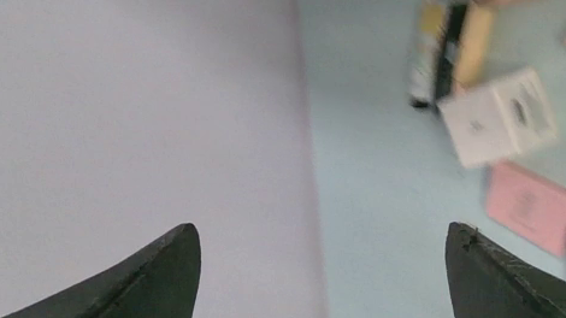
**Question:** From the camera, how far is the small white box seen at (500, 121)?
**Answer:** Approx. 35.4 cm.

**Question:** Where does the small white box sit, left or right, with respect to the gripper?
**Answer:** Right.

